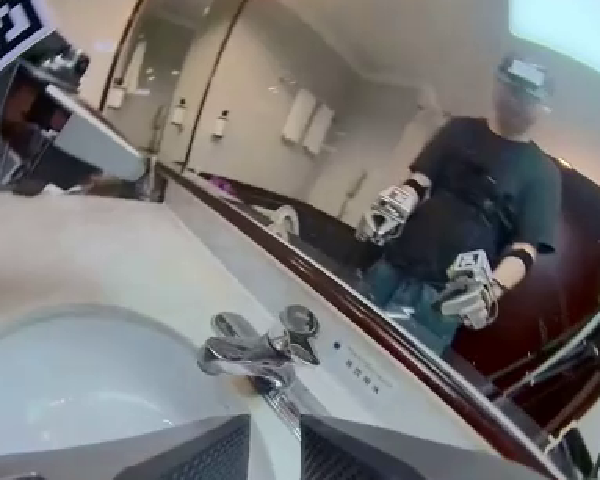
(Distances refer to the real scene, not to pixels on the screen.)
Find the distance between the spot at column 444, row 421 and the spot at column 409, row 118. ~204.6 centimetres
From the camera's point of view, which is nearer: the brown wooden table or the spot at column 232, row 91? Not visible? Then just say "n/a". n/a
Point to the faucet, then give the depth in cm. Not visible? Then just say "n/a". column 262, row 347, 22.8 centimetres
